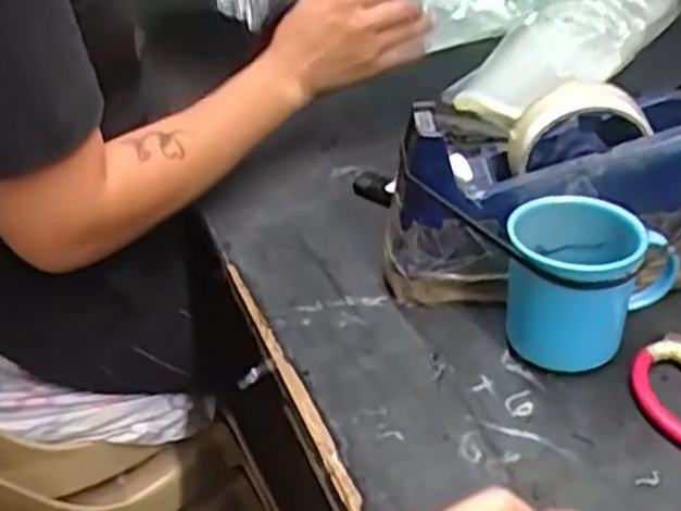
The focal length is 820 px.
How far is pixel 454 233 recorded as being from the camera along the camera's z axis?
504mm

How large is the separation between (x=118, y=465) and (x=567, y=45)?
57.6 centimetres

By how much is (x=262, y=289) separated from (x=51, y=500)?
33.5 centimetres

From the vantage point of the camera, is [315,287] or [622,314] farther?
[315,287]

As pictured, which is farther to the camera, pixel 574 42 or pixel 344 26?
pixel 574 42

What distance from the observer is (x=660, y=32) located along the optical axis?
81.6cm

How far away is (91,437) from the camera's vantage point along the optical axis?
720 mm

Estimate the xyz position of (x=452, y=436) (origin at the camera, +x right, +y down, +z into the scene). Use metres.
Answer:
(0.062, 0.100, 0.451)

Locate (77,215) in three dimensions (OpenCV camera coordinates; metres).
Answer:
(-0.173, -0.026, 0.544)

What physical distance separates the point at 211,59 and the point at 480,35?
11.00 inches

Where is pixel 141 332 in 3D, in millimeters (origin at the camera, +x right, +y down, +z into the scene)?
(-166, 64, 691)

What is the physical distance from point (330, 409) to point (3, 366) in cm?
38.6

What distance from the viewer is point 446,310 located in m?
0.527

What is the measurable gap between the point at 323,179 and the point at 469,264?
18.7 cm

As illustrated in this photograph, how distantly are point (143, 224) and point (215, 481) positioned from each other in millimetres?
391

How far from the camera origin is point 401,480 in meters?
0.432

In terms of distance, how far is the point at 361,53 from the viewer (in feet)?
2.145

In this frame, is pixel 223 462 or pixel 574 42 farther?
pixel 223 462

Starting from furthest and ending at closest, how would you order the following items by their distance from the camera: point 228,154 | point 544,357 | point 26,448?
point 26,448
point 228,154
point 544,357

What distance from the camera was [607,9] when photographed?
0.761m

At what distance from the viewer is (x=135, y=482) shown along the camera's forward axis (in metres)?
0.792

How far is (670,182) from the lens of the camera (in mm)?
482

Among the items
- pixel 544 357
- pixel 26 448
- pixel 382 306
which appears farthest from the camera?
pixel 26 448
